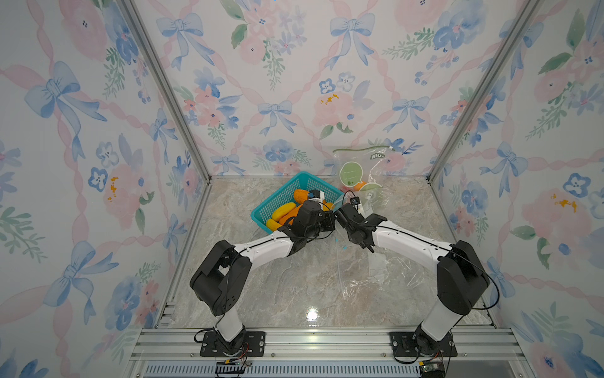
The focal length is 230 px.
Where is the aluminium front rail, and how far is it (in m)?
(503, 345), 0.809 m
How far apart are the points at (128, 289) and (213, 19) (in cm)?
88.7
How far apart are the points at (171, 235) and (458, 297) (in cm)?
97.7
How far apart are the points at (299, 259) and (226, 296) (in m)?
0.508
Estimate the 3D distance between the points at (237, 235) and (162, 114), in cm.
55.7
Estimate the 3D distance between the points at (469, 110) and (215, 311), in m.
1.139
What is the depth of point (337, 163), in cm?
95.8
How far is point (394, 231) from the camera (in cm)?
58.8
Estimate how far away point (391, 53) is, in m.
0.825
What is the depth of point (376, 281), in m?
0.890
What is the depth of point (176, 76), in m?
0.875
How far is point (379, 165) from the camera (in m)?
0.998
